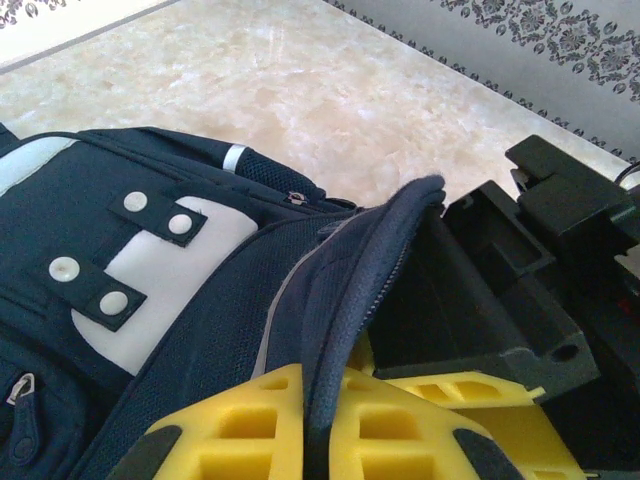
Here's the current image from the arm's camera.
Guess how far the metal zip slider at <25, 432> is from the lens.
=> 6.8 in from the camera.
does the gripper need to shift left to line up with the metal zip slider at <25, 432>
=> yes
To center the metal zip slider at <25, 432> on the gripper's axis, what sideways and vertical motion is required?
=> Move 5.1 in left and 3.2 in down.
